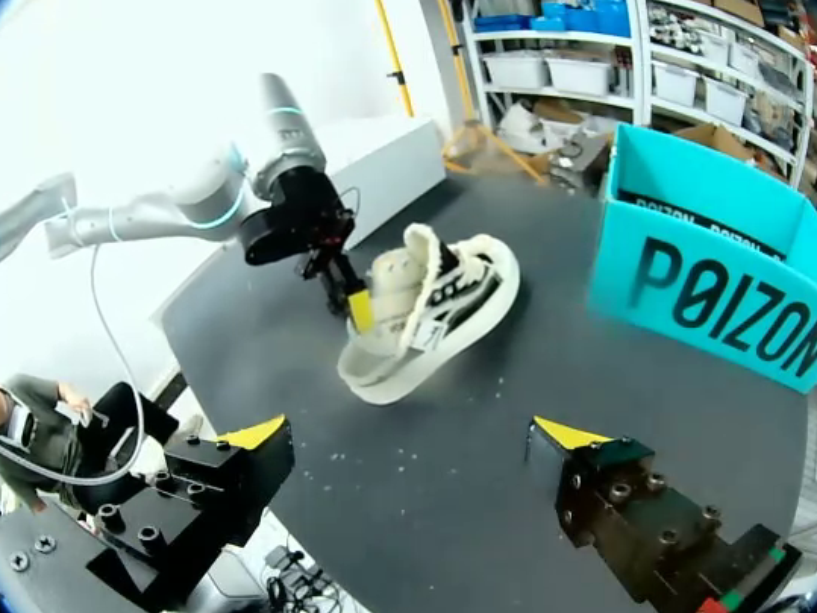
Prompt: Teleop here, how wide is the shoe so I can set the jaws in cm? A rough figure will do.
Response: 14cm

